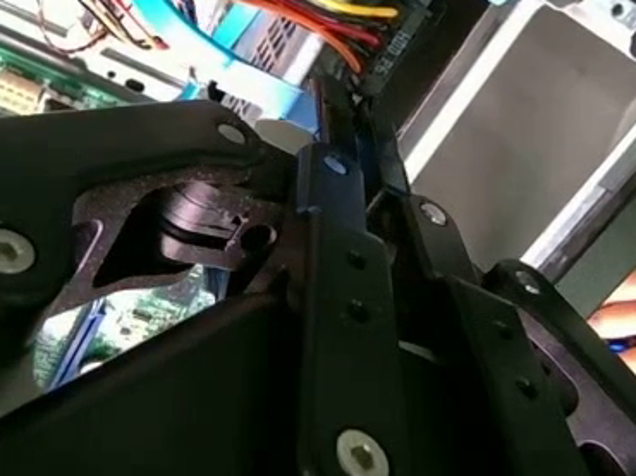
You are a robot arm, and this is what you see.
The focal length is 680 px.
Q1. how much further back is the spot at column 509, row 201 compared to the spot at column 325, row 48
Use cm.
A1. 7.1

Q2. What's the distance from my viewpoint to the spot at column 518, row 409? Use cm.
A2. 8.3

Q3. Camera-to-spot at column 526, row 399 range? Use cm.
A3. 8.6

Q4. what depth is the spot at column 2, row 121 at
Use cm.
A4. 8.6

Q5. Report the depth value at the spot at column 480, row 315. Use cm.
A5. 9.8

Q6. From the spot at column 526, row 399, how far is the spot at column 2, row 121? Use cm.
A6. 7.5

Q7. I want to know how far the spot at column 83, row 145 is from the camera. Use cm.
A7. 9.0

